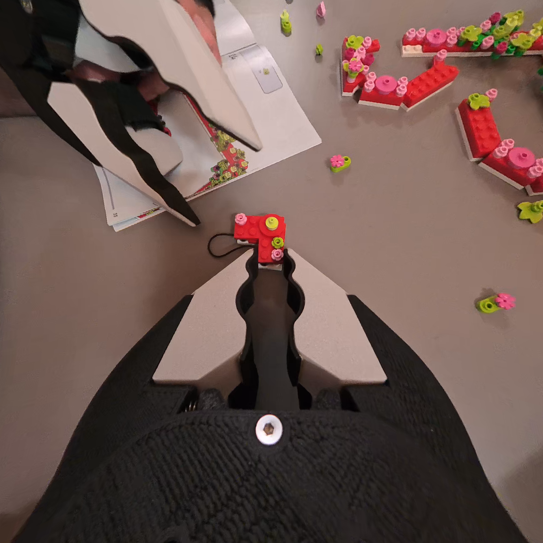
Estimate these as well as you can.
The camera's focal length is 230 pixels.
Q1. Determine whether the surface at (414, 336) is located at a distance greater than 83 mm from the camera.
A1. yes

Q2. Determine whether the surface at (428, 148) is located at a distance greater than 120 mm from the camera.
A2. yes

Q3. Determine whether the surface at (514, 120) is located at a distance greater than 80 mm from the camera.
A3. yes

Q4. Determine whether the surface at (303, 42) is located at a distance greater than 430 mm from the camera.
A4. no

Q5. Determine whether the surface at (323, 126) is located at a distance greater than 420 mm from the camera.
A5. no

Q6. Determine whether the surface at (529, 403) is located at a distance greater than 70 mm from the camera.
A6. yes

